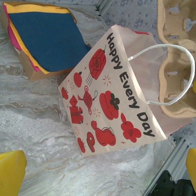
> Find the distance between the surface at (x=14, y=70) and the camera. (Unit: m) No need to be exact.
Around 0.42 m.
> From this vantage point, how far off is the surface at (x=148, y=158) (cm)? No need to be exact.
Approximately 56 cm.
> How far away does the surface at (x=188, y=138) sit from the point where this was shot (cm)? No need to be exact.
It's about 71 cm away.
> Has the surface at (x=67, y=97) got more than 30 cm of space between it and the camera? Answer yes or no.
Yes
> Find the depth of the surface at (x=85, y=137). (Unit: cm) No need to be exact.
Around 40 cm.
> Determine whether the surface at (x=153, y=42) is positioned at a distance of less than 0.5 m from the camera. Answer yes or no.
Yes
